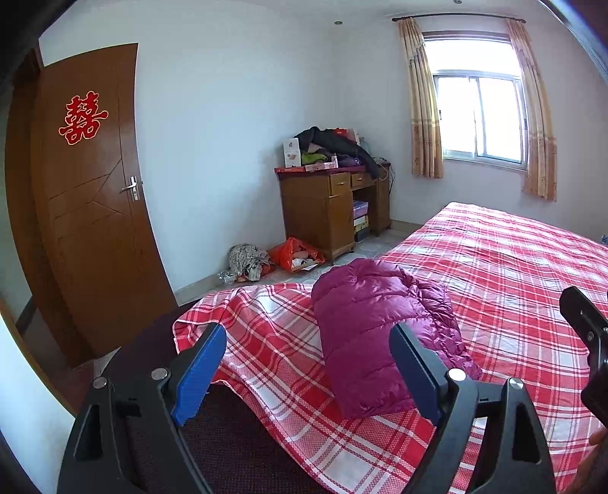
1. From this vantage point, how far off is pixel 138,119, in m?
1.023 m
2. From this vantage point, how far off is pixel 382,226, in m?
2.422 m
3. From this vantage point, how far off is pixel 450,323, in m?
0.312 m
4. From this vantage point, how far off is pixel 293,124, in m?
1.891 m
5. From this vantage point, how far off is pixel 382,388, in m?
0.223 m
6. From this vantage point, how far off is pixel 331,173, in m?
1.642 m
